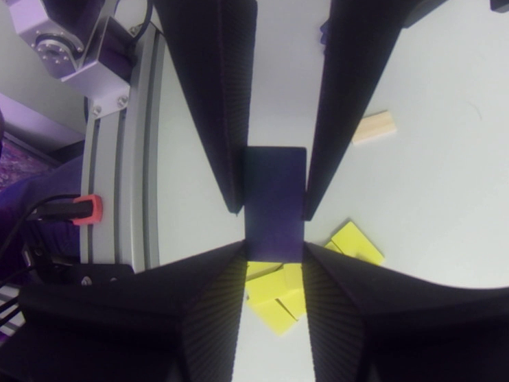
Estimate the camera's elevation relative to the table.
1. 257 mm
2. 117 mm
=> 1
